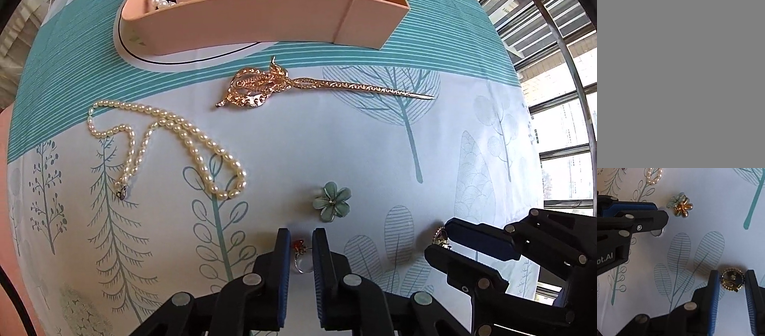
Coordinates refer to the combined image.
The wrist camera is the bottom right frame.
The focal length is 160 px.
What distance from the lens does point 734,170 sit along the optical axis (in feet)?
0.43

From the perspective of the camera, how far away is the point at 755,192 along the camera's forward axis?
0.401 feet

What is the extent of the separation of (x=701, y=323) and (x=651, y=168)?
0.587 ft

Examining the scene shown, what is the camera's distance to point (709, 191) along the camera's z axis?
0.14 meters

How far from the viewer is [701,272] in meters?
0.14

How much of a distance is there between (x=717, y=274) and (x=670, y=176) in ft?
0.39

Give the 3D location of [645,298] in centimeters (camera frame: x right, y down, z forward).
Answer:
(-4.3, 5.3, 17.9)

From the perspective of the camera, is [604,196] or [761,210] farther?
[604,196]

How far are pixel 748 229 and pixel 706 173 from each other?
7.2 centimetres

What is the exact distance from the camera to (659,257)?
0.17 metres

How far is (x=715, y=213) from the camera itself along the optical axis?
0.14m

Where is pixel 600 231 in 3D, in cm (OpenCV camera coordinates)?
(-5.1, -1.0, 9.2)

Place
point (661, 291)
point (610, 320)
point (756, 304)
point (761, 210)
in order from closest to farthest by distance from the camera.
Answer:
point (756, 304) → point (761, 210) → point (661, 291) → point (610, 320)

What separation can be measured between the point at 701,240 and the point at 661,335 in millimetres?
92

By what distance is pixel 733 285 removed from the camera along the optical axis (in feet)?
0.41

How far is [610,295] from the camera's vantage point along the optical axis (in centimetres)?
21.5

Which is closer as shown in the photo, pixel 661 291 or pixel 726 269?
pixel 726 269
